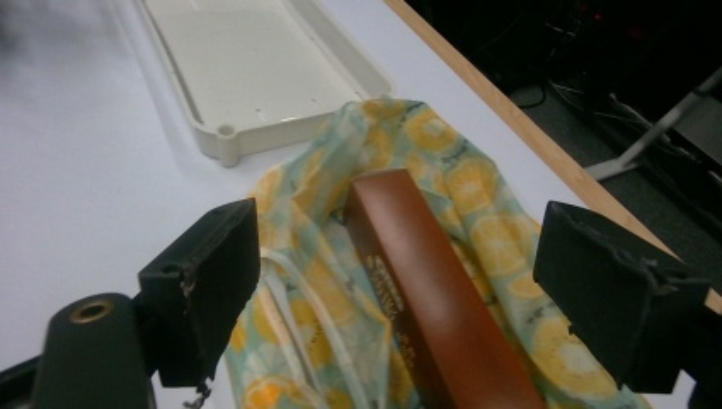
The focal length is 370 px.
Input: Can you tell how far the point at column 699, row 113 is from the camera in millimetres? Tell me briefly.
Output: Approximately 1345mm.
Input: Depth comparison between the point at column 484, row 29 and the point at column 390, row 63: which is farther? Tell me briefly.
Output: The point at column 484, row 29 is deeper.
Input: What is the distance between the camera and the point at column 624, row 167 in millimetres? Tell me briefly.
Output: I'd estimate 1528mm.
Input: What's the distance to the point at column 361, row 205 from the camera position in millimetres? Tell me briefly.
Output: Maybe 265mm.
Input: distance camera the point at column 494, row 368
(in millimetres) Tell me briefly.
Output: 210mm, roughly.
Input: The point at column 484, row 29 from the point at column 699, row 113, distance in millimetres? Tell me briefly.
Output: The distance is about 841mm.
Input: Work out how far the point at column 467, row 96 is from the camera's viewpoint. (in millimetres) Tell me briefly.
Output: I'd estimate 484mm.
